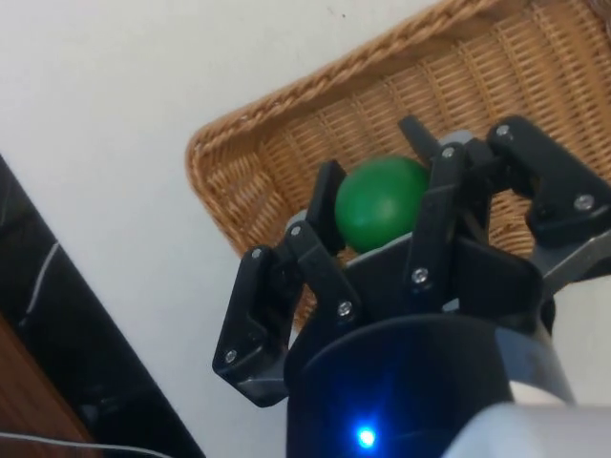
Q: What is the Euclidean distance between the spot at (137, 412) and the spot at (217, 107), in inches?
A: Approximately 42.8 inches.
Q: What is the Euclidean distance between the spot at (136, 124) and the spot at (373, 112), in inches?
A: Approximately 7.7 inches.
Q: What is the Euclidean distance between the spot at (283, 111) and the spot at (580, 26), in inches?
A: Approximately 7.1 inches.
